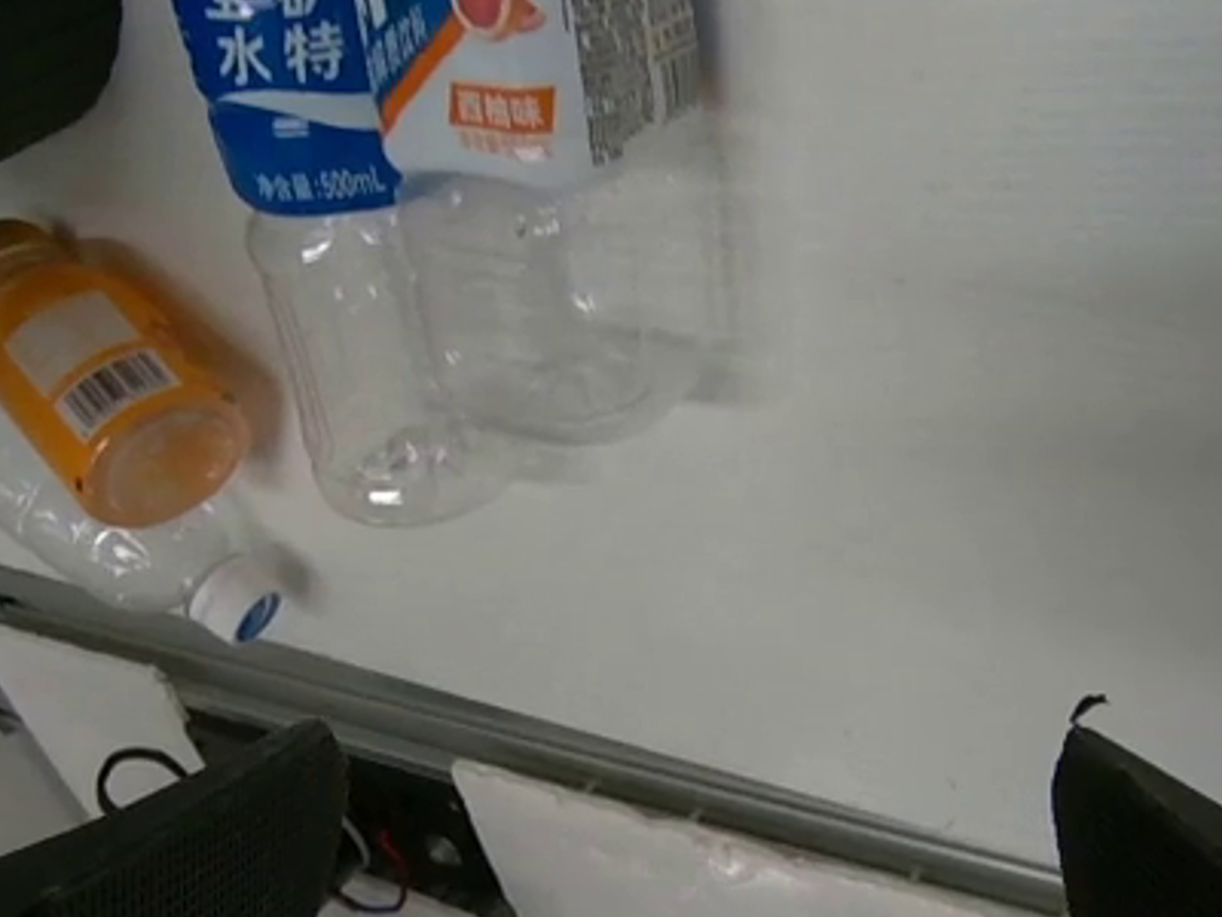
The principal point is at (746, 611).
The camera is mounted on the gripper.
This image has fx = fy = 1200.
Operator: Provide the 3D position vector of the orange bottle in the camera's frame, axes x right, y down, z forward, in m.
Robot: -0.222, -0.084, 0.398
